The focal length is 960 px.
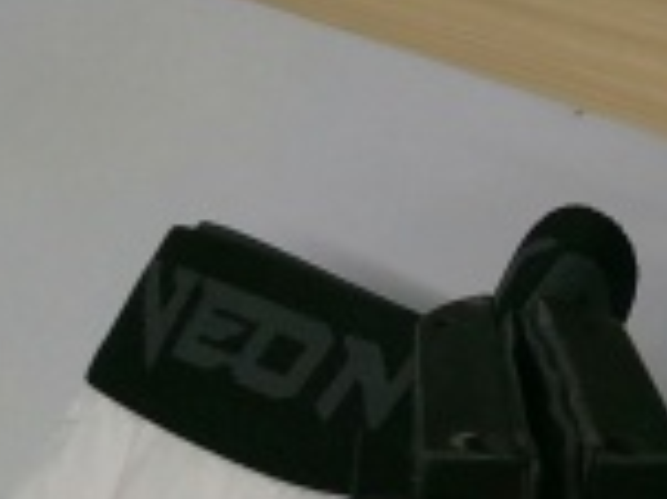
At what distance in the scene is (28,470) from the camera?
241mm

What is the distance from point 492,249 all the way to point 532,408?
14.5 centimetres

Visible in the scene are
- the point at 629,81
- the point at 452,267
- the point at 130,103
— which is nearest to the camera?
the point at 452,267

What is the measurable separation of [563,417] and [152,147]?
0.807 feet

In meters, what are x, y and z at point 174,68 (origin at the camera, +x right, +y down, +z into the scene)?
(-0.053, -0.061, 0.337)

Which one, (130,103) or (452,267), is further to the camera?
(130,103)

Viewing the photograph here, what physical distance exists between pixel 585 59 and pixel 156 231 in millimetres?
141

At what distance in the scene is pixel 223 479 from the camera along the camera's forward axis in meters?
0.216

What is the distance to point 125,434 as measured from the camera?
23.6 cm

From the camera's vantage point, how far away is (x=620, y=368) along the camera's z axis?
3.46 inches

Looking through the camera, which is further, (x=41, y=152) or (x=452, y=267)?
(x=41, y=152)

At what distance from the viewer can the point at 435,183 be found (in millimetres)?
255

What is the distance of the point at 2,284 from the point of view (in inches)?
11.53

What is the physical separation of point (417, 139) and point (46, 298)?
4.52 inches

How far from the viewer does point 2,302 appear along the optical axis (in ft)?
0.943

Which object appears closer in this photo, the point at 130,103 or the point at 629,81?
the point at 629,81

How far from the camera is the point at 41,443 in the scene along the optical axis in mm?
245

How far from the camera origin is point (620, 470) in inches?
2.86

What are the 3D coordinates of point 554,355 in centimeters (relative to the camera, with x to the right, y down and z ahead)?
(2.2, 1.1, 9.4)

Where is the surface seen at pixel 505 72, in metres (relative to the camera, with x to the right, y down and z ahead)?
(0.055, -0.056, 0.306)

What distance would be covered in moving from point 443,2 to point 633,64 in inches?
3.17

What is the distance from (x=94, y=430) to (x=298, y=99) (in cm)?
11.8

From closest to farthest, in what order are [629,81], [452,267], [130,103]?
[452,267], [629,81], [130,103]
